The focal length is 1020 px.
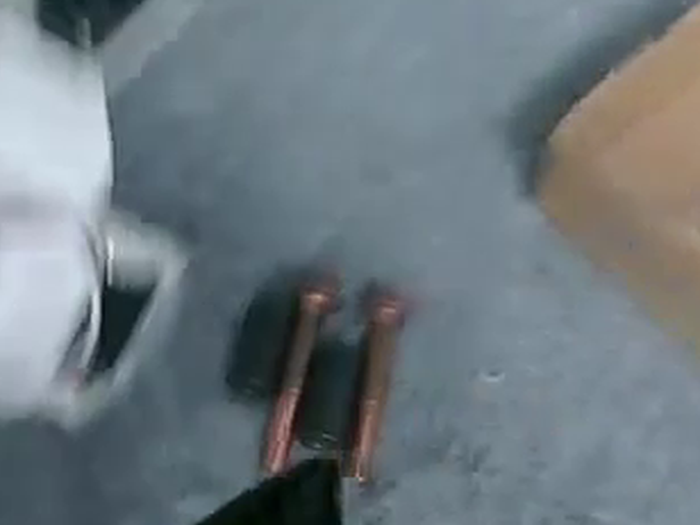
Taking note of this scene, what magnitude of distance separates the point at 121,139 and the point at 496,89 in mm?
159

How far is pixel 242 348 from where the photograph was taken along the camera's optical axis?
14.81 inches

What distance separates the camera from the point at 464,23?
0.462m

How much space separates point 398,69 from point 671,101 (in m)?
0.119

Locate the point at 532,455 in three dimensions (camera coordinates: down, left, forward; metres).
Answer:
(0.069, -0.065, 0.360)

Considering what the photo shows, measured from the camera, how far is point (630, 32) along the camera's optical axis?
1.512 feet

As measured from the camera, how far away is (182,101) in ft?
1.431

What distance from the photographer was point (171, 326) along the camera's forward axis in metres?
0.384

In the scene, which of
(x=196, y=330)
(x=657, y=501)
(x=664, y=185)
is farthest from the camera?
(x=664, y=185)

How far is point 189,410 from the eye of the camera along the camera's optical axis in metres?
0.368

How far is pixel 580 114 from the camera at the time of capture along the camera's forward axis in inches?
15.01

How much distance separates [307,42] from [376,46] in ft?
0.098

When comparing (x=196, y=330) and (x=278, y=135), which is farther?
(x=278, y=135)

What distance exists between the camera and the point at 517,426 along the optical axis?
36.6 centimetres

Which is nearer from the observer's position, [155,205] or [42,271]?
[42,271]

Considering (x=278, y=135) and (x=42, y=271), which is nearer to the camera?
(x=42, y=271)

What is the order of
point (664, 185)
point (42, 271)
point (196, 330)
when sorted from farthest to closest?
point (664, 185) > point (196, 330) > point (42, 271)

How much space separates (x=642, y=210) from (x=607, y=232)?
0.028 metres

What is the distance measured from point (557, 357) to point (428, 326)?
0.050 m

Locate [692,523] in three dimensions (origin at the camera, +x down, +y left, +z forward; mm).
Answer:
(91, -119, 348)

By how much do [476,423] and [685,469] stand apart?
76mm

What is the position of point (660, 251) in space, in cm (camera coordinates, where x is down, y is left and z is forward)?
(-0.4, -11.2, 36.2)

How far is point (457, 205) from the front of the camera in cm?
41.3
